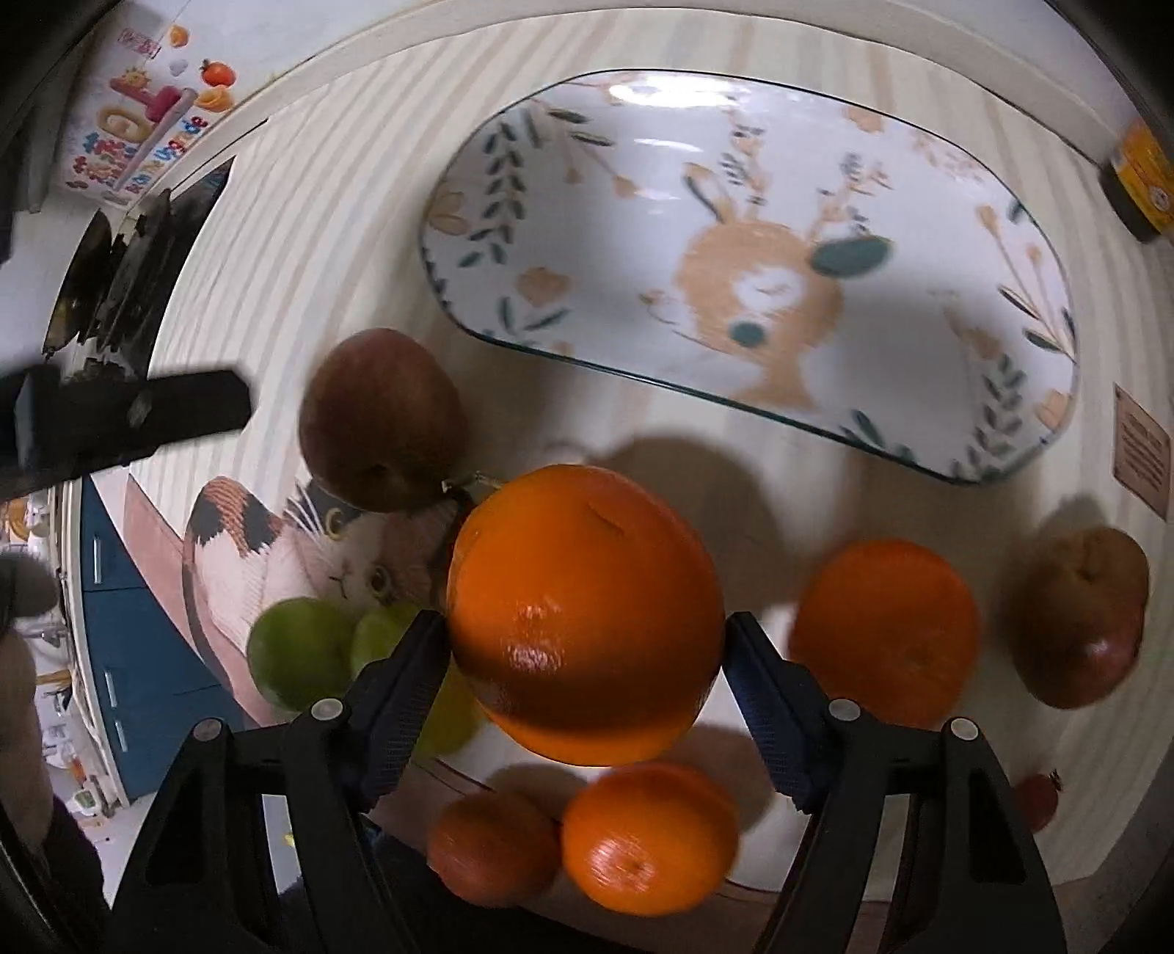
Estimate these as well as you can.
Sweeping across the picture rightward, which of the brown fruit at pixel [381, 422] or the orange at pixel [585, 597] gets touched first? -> The brown fruit
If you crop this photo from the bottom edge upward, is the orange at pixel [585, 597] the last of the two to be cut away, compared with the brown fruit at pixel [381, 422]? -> No
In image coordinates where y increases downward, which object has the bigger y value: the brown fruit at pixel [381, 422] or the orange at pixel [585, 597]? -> The orange
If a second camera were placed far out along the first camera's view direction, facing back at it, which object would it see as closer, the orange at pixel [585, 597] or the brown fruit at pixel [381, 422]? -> The brown fruit
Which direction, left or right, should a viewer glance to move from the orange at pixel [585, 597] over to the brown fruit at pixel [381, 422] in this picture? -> Left
